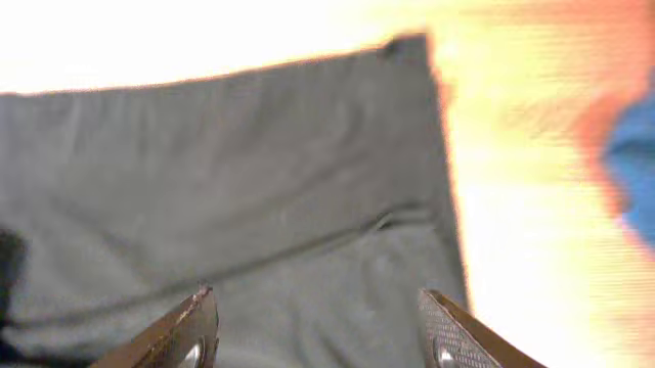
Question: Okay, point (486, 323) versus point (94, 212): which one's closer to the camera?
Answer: point (486, 323)

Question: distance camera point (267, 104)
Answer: roughly 24.4 cm

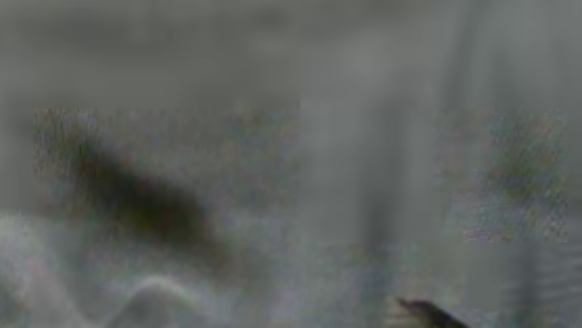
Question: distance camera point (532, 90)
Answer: roughly 12.5 cm

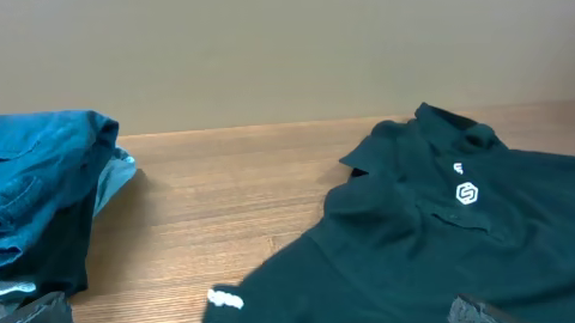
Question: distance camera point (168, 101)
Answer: roughly 57.1 cm

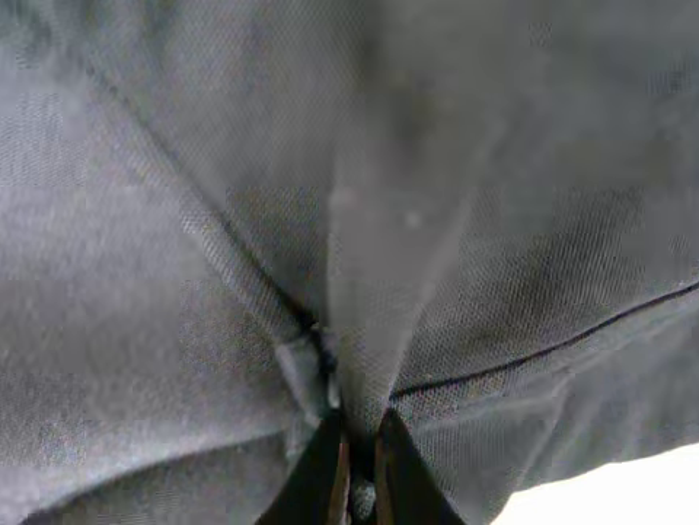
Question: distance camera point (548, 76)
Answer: roughly 10.5 cm

